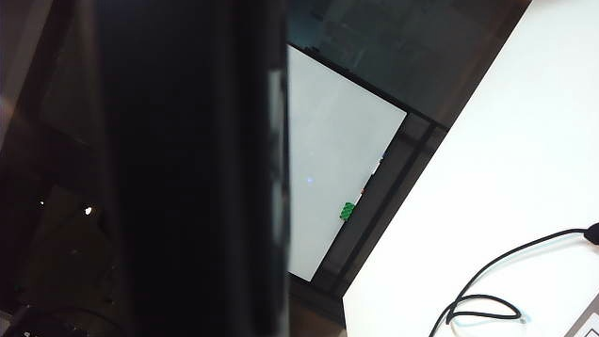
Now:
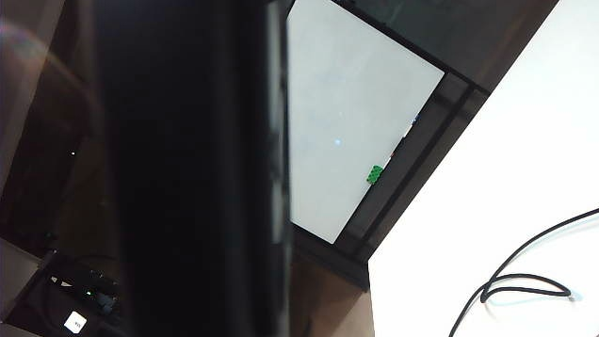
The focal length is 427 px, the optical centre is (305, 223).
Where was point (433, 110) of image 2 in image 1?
[399, 148]
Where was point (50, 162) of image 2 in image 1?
[18, 213]
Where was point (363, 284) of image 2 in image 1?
[340, 321]
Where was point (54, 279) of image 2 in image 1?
[26, 334]
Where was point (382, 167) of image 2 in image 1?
[354, 203]
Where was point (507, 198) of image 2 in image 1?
[464, 230]
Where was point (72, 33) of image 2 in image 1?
[42, 85]
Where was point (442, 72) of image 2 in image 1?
[404, 113]
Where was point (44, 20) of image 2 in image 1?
[14, 74]
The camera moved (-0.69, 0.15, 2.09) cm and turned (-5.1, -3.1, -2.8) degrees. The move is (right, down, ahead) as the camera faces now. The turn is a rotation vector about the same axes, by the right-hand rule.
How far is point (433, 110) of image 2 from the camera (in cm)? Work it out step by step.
In image 1: (399, 148)
Lens distortion: small
With the camera's turn undone = (399, 148) rotated by (5.1, 3.1, 2.8) degrees = (430, 112)
Parallax in x = 430 - 433 = -3 px, too small to triangulate
Depth ≈ 238.5 cm
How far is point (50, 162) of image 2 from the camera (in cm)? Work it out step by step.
In image 1: (18, 213)
Lens distortion: small
With the camera's turn undone = (18, 213) rotated by (5.1, 3.1, 2.8) degrees = (50, 163)
Parallax in y = 163 - 162 = 1 px, too small to triangulate
Depth ≈ 287.1 cm
